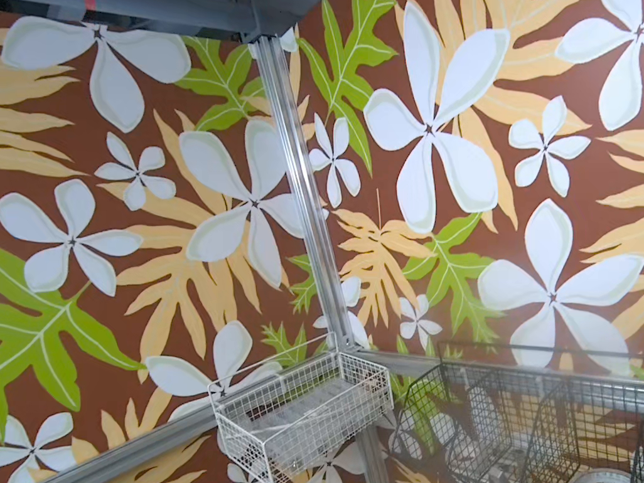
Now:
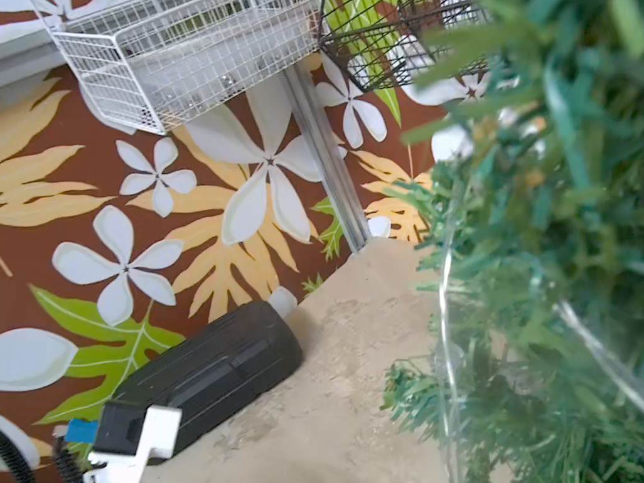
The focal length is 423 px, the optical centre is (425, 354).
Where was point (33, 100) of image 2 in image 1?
[186, 445]
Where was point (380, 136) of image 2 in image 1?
[416, 458]
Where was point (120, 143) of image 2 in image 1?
[230, 465]
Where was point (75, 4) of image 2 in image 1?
[231, 384]
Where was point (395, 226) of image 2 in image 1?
out of view
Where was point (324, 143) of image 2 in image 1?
[371, 448]
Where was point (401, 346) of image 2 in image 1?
out of view
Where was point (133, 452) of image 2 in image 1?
out of view
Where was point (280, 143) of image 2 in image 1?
[338, 449]
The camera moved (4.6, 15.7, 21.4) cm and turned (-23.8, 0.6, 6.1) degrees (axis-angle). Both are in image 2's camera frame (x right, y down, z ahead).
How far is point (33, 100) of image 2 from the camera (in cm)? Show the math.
Match in image 1: (186, 445)
Lens distortion: small, but non-square pixels can throw off triangulation
Depth ≈ 47.5 cm
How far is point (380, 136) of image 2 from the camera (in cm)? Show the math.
Match in image 1: (416, 458)
Lens distortion: small, but non-square pixels can throw off triangulation
Depth ≈ 68.1 cm
